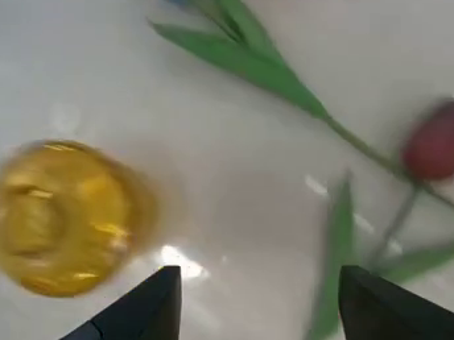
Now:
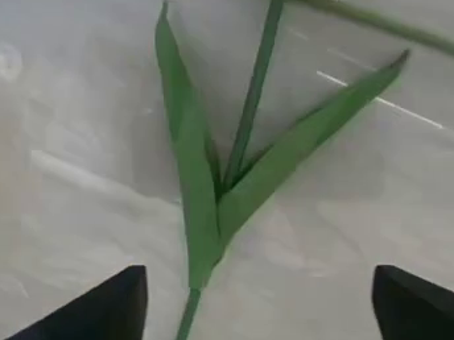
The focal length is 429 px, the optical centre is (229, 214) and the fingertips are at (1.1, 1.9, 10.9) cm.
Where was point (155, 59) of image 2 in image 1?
[333, 204]
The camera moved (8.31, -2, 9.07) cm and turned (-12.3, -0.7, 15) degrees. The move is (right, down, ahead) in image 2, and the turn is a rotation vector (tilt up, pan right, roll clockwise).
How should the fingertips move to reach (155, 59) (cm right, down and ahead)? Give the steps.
In image 1: (333, 204)
Lens distortion: small
Without the rotation = (333, 204) rotated by (12.3, 0.7, -15) degrees = (324, 82)
Shift in x = 324 − 155 = 169 px
Pixels from centre = 324 − 229 = 95 px
Depth = (focal length × move right − pixels from centre × move ahead) / shift = (429 × 8.31 − 95 × 9.07) / 169 = (3564.99 − 861.65) / 169 = 2703.34 / 169 = 16.0 cm
Right of the camera = (x − centre x) × depth / focal length = (155 − 229) × 16.0 / 429 = -2.8 cm
Down from the camera = (y − centre y) × depth / focal length = (59 − 214) × 16.0 / 429 = -5.8 cm
Offset = (right, down, depth) − fingertips = (-2.8, -5.8, 16.0) − (1.1, 1.9, 10.9) = (-3.9, -7.7, 5.1) cm
Between the fingers? no
